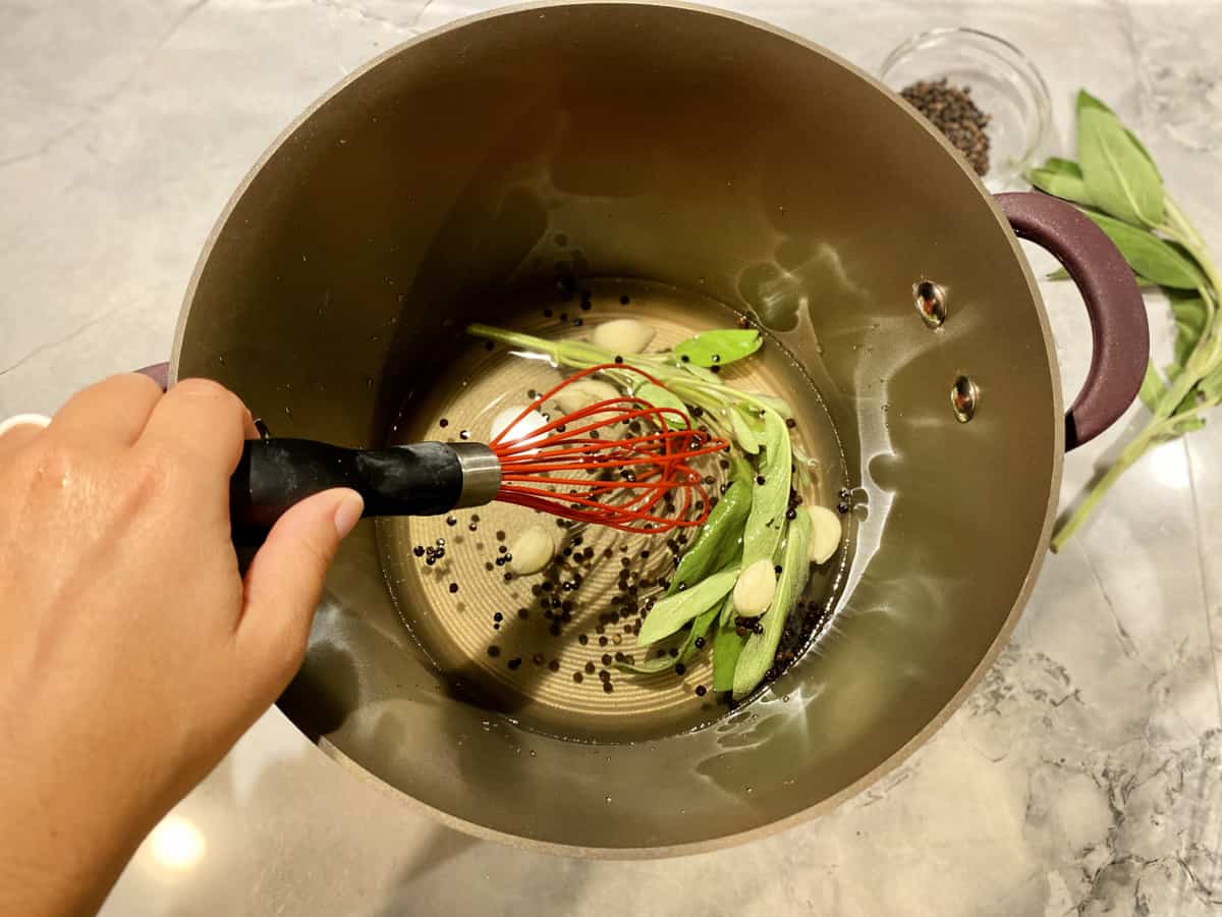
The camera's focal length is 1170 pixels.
Depth to the small glass bowl, please. Answer in cm. 56.3
Depth to the sage leaf near (780, 606), please. Answer in cm. 45.9
Depth to the red whisk, please. Answer in cm. 43.3
Depth to the pot handle near (1101, 306), please. Answer in cm. 38.0
